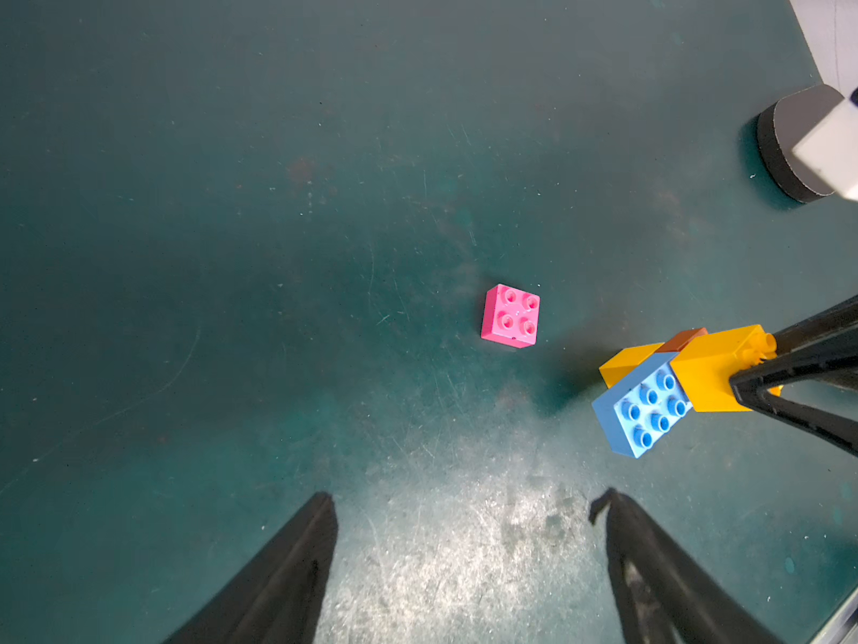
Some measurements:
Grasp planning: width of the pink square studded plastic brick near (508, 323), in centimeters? 3.4
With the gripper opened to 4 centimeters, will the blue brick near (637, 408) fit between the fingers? no
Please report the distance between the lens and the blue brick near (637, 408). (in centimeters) 20.0
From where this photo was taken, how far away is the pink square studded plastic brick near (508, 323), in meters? 0.228
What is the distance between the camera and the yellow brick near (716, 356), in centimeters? 19.1
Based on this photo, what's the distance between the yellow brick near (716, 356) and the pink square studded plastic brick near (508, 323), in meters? 0.114
